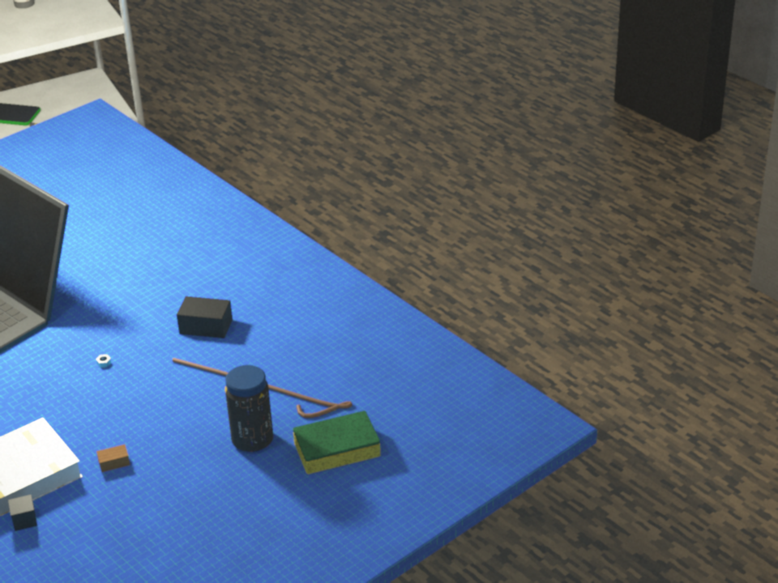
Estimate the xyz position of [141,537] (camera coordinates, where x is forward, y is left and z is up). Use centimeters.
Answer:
(208.2, 33.7, -33.5)

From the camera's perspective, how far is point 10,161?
113.06 inches

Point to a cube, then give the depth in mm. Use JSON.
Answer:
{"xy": [23, 512], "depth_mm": 2084}

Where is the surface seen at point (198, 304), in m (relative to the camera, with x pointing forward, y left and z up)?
(2.429, 0.302, -0.021)

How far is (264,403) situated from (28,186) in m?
0.586

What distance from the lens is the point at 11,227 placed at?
2.484m

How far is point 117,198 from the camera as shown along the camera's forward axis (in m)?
2.758

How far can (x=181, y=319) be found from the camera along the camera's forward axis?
241.6 centimetres

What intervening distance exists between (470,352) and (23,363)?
27.47 inches

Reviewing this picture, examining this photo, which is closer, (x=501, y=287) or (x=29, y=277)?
(x=29, y=277)

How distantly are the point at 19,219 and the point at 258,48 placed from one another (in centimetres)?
216.1

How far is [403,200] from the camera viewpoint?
12.650 feet

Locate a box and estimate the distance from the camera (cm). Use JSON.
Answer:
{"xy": [204, 317], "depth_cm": 240.4}

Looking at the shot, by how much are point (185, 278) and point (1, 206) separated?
32.2 cm

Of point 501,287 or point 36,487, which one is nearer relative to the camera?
point 36,487

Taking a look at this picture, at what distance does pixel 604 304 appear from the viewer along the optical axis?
3.485 meters

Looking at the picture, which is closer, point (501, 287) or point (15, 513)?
point (15, 513)

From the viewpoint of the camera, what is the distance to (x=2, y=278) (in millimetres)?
2516

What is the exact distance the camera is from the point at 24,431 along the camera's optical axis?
7.265 ft
